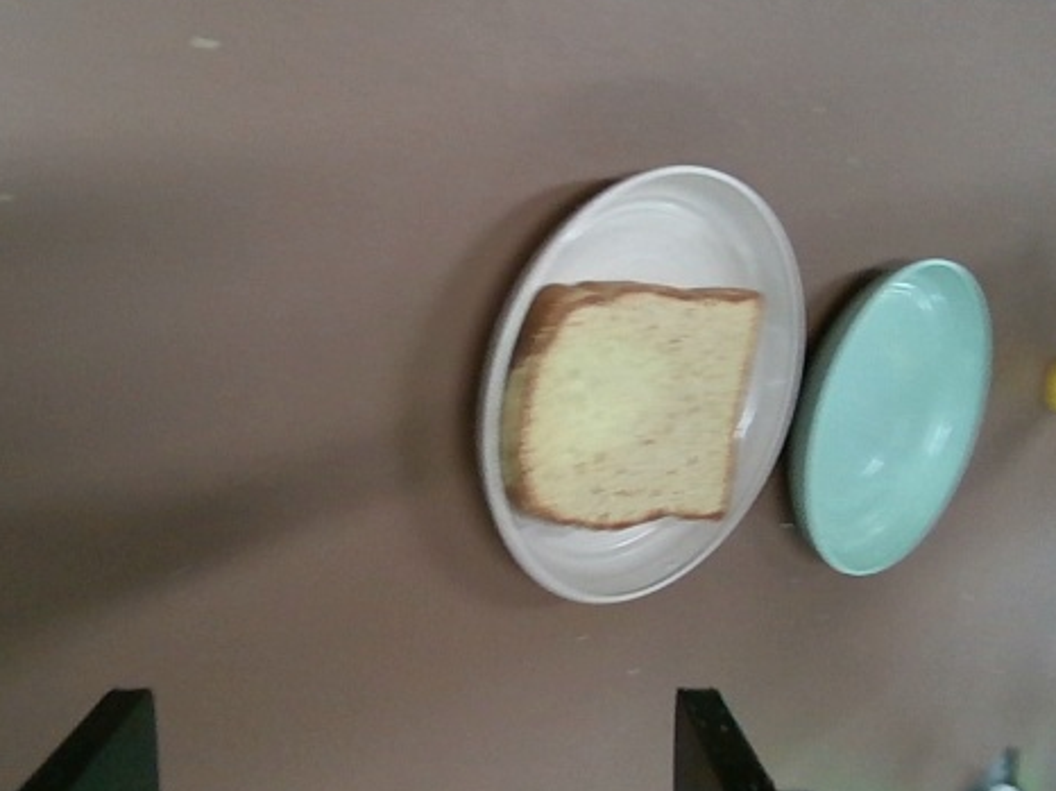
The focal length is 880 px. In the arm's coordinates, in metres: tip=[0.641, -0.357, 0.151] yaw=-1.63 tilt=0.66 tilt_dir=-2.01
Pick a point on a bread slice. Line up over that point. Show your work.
Bread slice: pixel (631, 370)
Where the gripper would land: (156, 449)
Offset right in the picture ≈ 0.186 m
Offset up in the picture ≈ -0.004 m
Picture right, in the arm's axes = (cos(yaw), sin(yaw)) = (cos(-1.63), sin(-1.63)) = (-0.059, -0.998)
Picture up, in the arm's axes = (-sin(yaw), cos(yaw)) = (0.998, -0.059)
Move = offset right · picture right + offset up · picture up = 0.186 · (-0.059, -0.998) + (-0.004) · (0.998, -0.059) = (-0.015, -0.185) m
Target = tip + move = (0.641, -0.357) + (-0.015, -0.185) = (0.626, -0.542) m
Distance to move = √((-0.015)² + (-0.185)²) = 0.186 m
Lined up before the move (within 0.02 m)? 0.186 ≥ 0.02, so no
